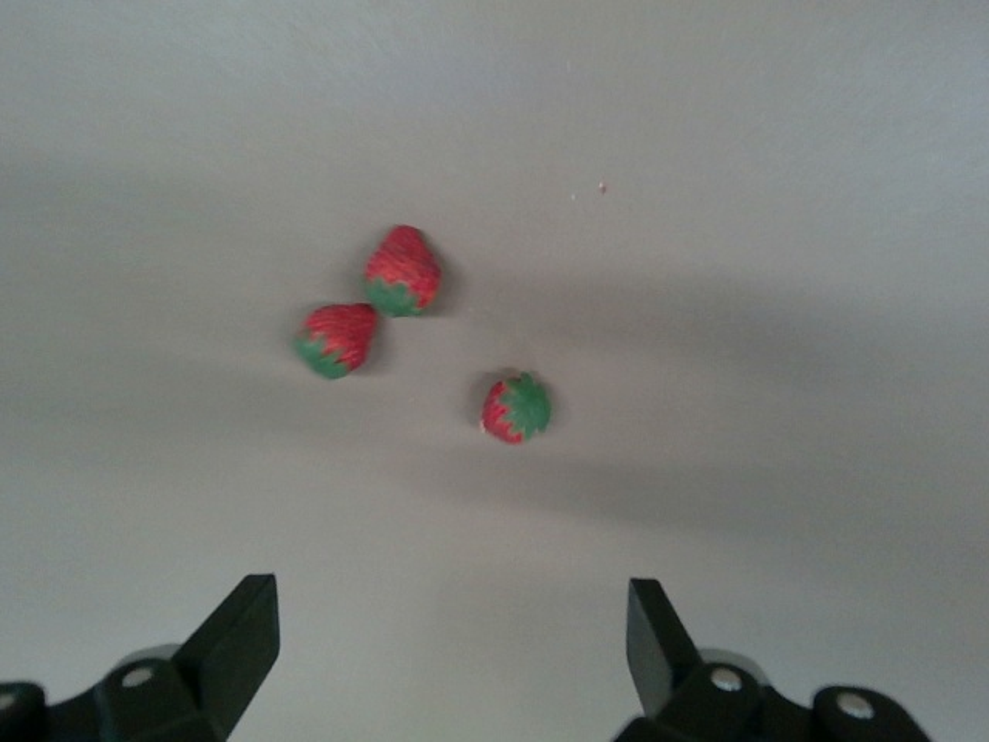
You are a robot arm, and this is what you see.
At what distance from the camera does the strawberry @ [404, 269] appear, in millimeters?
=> 241
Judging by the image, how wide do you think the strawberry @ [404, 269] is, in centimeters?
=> 3.2
